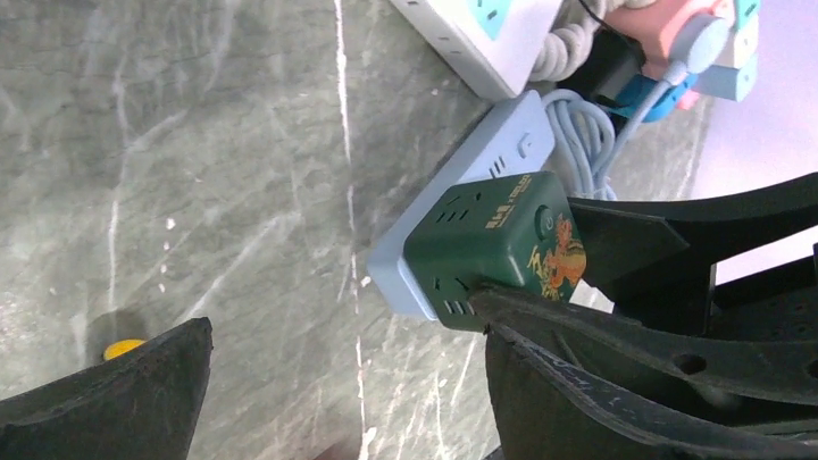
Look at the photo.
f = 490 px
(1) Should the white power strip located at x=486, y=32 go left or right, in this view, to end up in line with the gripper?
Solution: left
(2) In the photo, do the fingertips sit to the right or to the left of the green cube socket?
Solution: left
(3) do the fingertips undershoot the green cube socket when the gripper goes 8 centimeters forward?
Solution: no
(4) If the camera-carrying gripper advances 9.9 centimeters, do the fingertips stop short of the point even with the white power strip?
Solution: yes
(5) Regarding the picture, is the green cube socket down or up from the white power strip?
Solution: down
